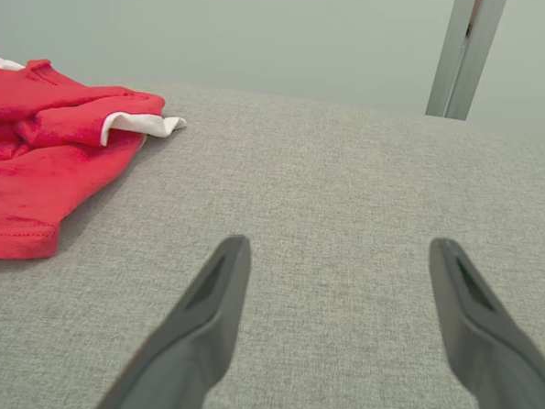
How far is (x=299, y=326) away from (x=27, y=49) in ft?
2.674

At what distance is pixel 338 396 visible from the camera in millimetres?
192

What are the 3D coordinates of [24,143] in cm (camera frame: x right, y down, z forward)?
(-17.3, -4.3, 33.4)

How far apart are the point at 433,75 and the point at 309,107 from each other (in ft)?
1.286

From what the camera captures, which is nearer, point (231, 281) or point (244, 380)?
point (231, 281)

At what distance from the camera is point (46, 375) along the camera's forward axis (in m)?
0.200

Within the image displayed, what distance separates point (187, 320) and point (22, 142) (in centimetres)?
30.7

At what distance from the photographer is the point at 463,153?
0.381 m

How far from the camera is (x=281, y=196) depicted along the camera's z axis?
12.02 inches

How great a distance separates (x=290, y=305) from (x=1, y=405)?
0.430ft

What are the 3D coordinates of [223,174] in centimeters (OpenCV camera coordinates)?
(-3.4, -2.1, 32.6)

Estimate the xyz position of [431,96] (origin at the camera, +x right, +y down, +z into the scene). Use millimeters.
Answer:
(278, -189, 758)

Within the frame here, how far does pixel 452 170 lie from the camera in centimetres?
35.0

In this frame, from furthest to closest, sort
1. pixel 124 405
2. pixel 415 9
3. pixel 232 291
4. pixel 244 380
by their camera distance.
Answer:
pixel 415 9 > pixel 244 380 > pixel 232 291 > pixel 124 405

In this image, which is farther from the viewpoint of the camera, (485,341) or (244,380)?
(244,380)

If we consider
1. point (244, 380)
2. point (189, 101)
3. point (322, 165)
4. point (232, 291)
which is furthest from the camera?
point (189, 101)

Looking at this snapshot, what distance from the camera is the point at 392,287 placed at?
241mm

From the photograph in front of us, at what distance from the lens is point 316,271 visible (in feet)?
0.814

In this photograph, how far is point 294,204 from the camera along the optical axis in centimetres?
29.8

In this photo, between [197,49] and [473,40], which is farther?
[197,49]

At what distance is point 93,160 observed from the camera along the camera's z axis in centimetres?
30.3

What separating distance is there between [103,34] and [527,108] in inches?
29.05

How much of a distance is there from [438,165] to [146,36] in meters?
0.601
